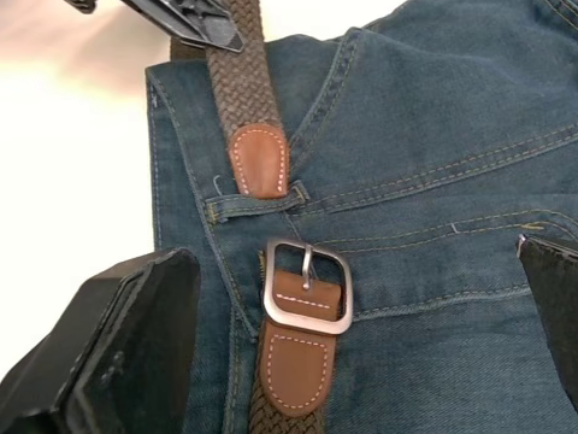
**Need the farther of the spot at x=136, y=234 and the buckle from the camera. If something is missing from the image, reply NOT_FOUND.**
The spot at x=136, y=234.

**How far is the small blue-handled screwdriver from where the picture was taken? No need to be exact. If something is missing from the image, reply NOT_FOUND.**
NOT_FOUND

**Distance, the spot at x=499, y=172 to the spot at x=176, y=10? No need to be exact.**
183 mm.

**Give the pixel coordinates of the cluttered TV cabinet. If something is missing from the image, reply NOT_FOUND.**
NOT_FOUND

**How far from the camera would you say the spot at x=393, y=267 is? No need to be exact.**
220 mm.

